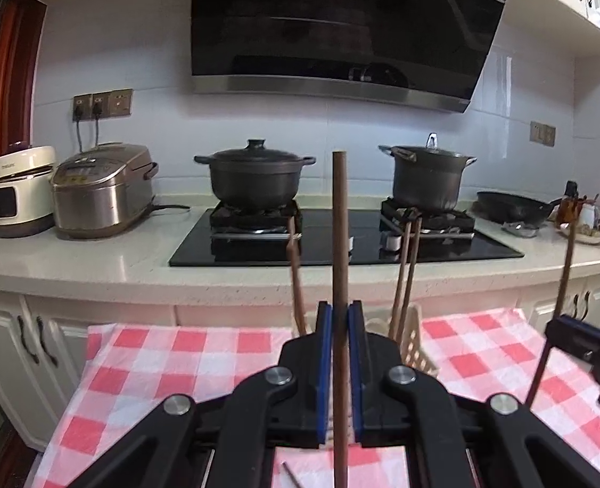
Prompt: Check if the point at [335, 134] is closer to camera than the point at [481, 375].
Response: no

Prompt: Check if the point at [99, 241] is closer to camera than the point at [342, 101].
Response: yes

Prompt: Check if the point at [240, 336] is closer to camera than the point at [491, 82].
Response: yes

Prompt: How far back from the lens is the point at [94, 180]? Reply in plain English.
Response: The point at [94, 180] sits about 65.0 cm away.

Prompt: Please estimate how far the point at [481, 375] lies from the point at [335, 134]. Reply in plain English.
Response: My estimate is 86.1 cm.

Prompt: If I drew a straight line from the point at [342, 101] to the point at [240, 336], how long would it be? Reply in plain English.
Response: About 81.7 cm.

